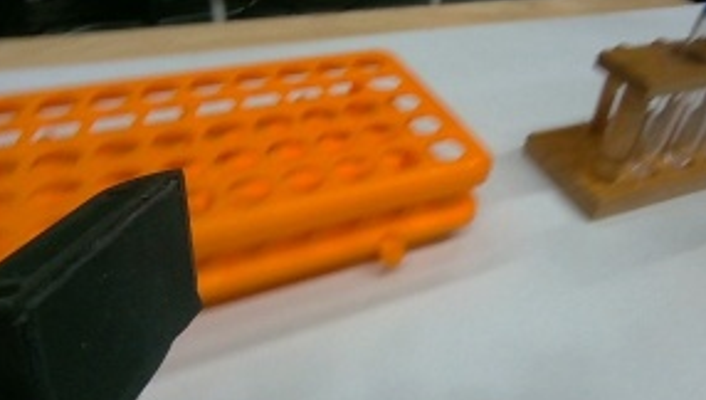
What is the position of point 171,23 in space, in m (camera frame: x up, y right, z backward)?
(0.611, -0.621, -1.883)

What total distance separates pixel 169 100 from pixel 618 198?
23.7 centimetres

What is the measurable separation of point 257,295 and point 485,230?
0.385 ft

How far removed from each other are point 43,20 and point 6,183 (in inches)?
74.99

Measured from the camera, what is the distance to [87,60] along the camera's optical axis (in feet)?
1.405

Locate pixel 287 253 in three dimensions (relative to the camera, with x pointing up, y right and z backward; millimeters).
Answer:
(-22, -26, -229)

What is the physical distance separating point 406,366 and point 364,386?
0.018m

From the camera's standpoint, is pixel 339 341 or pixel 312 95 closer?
pixel 339 341

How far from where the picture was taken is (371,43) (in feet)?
1.437

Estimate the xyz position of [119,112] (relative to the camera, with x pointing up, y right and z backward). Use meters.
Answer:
(0.041, -0.107, -0.258)

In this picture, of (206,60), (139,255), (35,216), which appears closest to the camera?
(139,255)

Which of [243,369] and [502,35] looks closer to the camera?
[243,369]

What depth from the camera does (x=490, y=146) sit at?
13.03 inches

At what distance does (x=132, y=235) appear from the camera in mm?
74

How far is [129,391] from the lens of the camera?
7.5cm

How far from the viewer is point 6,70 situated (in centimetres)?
41.2

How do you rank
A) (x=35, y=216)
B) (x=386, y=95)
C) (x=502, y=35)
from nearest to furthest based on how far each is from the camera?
(x=35, y=216) < (x=386, y=95) < (x=502, y=35)

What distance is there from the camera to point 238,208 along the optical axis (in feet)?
0.695

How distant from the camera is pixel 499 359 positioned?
0.713ft

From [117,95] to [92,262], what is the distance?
0.760 feet

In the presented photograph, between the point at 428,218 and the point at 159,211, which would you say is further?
the point at 428,218

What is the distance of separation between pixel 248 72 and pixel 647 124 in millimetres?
219

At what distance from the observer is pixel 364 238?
23.9 cm
